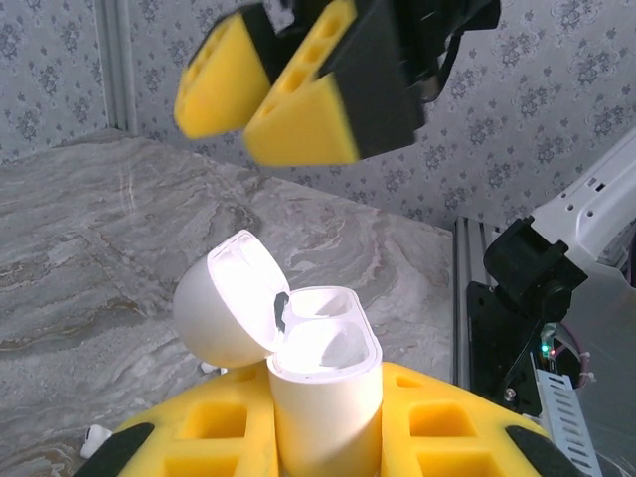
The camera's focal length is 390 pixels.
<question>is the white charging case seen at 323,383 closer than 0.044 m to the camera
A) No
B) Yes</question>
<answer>A)</answer>
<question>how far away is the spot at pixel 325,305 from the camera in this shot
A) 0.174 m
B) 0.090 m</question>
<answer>B)</answer>
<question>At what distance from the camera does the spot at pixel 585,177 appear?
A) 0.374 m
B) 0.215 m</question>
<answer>A)</answer>
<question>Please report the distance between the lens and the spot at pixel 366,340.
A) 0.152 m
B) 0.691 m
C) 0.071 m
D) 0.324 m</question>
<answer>C)</answer>
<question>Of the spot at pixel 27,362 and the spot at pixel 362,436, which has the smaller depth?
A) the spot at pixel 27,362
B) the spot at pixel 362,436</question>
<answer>B)</answer>
